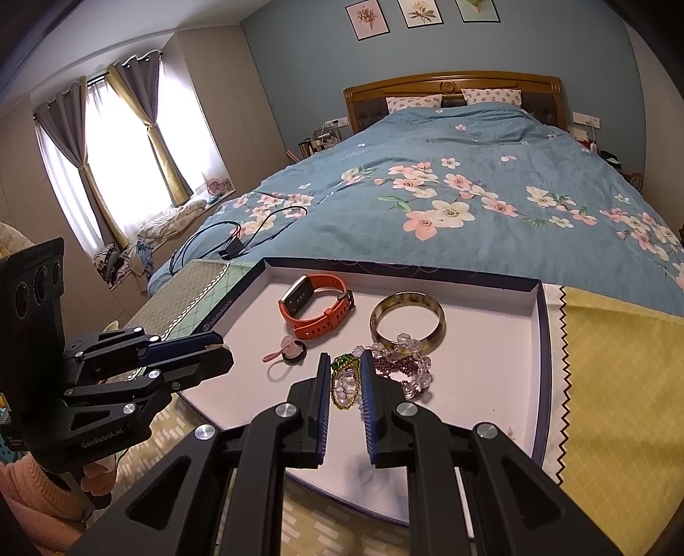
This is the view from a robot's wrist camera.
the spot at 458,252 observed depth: 0.38 m.
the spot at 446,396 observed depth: 0.16 m.
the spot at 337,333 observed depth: 0.23 m.
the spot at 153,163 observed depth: 1.74 m.
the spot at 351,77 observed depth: 1.70 m.
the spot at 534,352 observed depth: 0.15 m.
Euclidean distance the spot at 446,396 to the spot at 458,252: 0.28 m.
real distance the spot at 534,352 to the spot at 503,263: 0.23 m.
